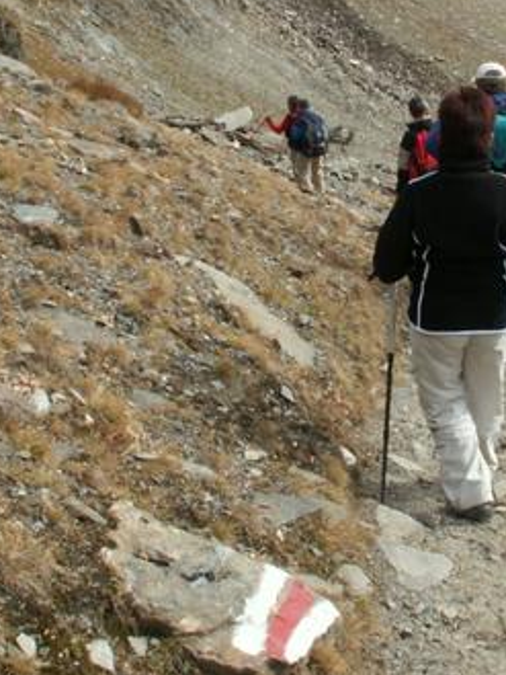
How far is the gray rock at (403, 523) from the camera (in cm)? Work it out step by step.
Edge pixels: (374, 518), (425, 537)
True span ≈ 36.0 cm
Span in pixels = sqrt((425 - 374)^2 + (537 - 518)^2) = 54 px
Focal length ≈ 1270 px
Distance = focal length * true span / span in pixels = 1270 * 36.0 / 54 = 846.7 cm
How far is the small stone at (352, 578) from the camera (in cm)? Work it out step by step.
Edge pixels: (338, 580), (372, 581)
True span ≈ 19.9 cm
Span in pixels = sqrt((372 - 338)^2 + (581 - 580)^2) = 34 px
Distance = focal length * true span / span in pixels = 1270 * 19.9 / 34 = 743.3 cm
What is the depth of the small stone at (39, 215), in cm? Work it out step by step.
Edge pixels: (11, 213), (60, 217)
True span ≈ 39.3 cm
Span in pixels = sqrt((60 - 11)^2 + (217 - 213)^2) = 49 px
Distance = focal length * true span / span in pixels = 1270 * 39.3 / 49 = 1018.6 cm
